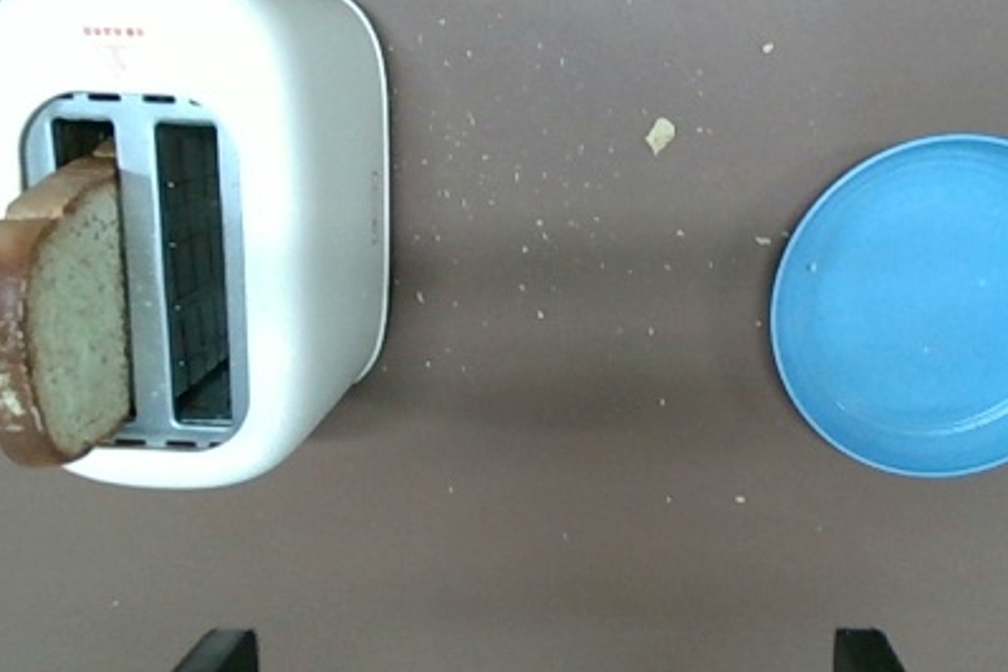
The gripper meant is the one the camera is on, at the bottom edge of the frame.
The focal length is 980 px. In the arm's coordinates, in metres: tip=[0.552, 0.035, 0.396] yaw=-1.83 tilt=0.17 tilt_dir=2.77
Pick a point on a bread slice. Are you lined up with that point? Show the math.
Bread slice: pixel (44, 289)
Going straight down, the gripper lands at: (606, 207)
Gap right in the picture: about -0.193 m
Gap up in the picture: about 0.016 m, after correcting for the viewing angle (in raw pixels, the point is below the landing spot)
Picture right, in the arm's axes = (cos(yaw), sin(yaw)) = (cos(-1.83), sin(-1.83)) = (-0.256, -0.967)
Picture up, in the arm's axes = (-sin(yaw), cos(yaw)) = (0.967, -0.256)
Move = gap right * picture right + gap up * picture up = -0.193 * (-0.256, -0.967) + 0.016 * (0.967, -0.256) = (0.065, 0.183) m
Goal = tip + move = (0.552, 0.035) + (0.065, 0.183) = (0.617, 0.218) m
Distance to move = sqrt(0.065^2 + 0.183^2) = 0.194 m
Lined up (within 0.02 m)? 0.194 >= 0.02, so no
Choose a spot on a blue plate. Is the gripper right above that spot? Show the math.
Blue plate: pixel (948, 294)
Going straight down, the gripper lands at: (606, 207)
Gap right in the picture: about 0.195 m
Gap up in the picture: about -0.054 m
Picture right, in the arm's axes = (cos(yaw), sin(yaw)) = (cos(-1.83), sin(-1.83)) = (-0.256, -0.967)
Picture up, in the arm's axes = (-sin(yaw), cos(yaw)) = (0.967, -0.256)
Move = gap right * picture right + gap up * picture up = 0.195 * (-0.256, -0.967) + (-0.054) * (0.967, -0.256) = (-0.102, -0.175) m
Goal = tip + move = (0.552, 0.035) + (-0.102, -0.175) = (0.450, -0.140) m
Distance to move = sqrt((-0.102)^2 + (-0.175)^2) = 0.203 m
Lined up (within 0.02 m)? 0.203 >= 0.02, so no
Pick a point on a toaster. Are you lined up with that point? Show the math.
Toaster: pixel (231, 74)
Going straight down, the gripper lands at: (606, 207)
Gap right in the picture: about -0.140 m
Gap up in the picture: about 0.086 m
Picture right, in the arm's axes = (cos(yaw), sin(yaw)) = (cos(-1.83), sin(-1.83)) = (-0.256, -0.967)
Picture up, in the arm's axes = (-sin(yaw), cos(yaw)) = (0.967, -0.256)
Move = gap right * picture right + gap up * picture up = -0.140 * (-0.256, -0.967) + 0.086 * (0.967, -0.256) = (0.119, 0.113) m
Goal = tip + move = (0.552, 0.035) + (0.119, 0.113) = (0.671, 0.148) m
Distance to move = sqrt(0.119^2 + 0.113^2) = 0.164 m
Lined up (within 0.02 m)? 0.164 >= 0.02, so no
